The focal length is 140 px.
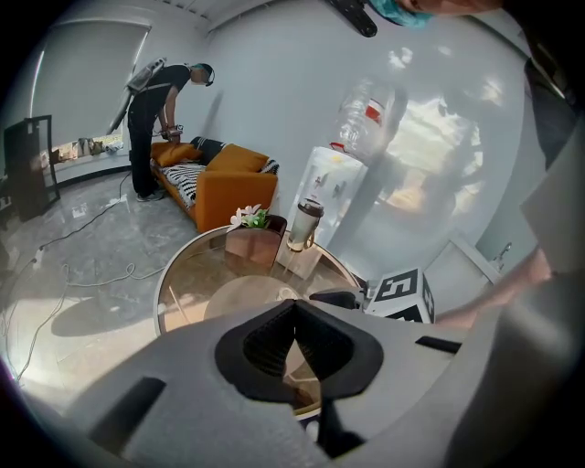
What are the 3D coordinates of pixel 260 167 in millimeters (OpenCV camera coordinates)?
(-275, -535, 1060)

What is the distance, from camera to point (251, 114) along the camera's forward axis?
1.071 metres

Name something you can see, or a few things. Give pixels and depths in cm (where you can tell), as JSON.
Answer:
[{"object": "orange sofa", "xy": [228, 178], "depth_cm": 75.0}, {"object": "person", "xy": [164, 119]}]

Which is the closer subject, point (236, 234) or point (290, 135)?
point (236, 234)

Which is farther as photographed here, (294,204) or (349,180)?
(294,204)

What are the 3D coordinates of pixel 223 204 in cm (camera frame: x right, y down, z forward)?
(-44.4, -18.0, 81.4)

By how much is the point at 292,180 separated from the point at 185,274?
39.88 inches

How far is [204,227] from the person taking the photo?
0.775 metres

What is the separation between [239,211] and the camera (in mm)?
365

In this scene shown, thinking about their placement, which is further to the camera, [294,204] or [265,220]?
[294,204]

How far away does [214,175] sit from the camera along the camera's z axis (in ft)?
2.193

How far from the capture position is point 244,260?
1.343ft

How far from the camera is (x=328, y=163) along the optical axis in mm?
642

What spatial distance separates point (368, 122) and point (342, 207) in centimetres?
45.9

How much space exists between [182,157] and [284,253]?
4.965 ft

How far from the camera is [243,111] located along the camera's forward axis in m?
1.097

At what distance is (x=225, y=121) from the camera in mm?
1242

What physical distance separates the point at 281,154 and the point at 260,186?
34.0 centimetres
